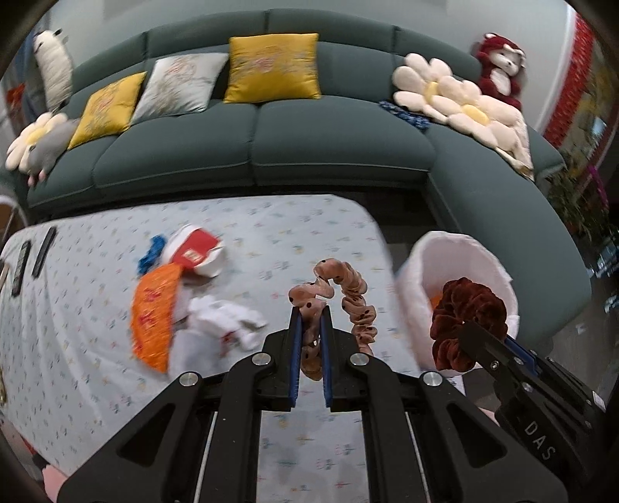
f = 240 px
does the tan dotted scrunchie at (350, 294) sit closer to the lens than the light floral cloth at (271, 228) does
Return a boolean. True
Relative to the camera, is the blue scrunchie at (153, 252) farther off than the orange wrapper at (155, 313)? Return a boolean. True
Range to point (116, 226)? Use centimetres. Roughly 38.3 cm.
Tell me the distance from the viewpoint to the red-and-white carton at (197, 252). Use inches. Roughly 13.1 in.
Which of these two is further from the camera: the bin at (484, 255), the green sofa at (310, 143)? The green sofa.
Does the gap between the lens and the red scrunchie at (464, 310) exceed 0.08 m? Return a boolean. True
